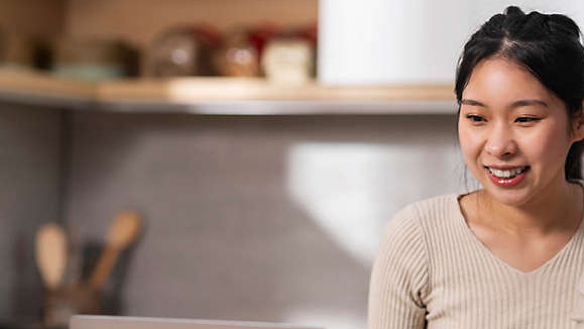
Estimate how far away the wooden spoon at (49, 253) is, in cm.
647.9
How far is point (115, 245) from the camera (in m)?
6.78
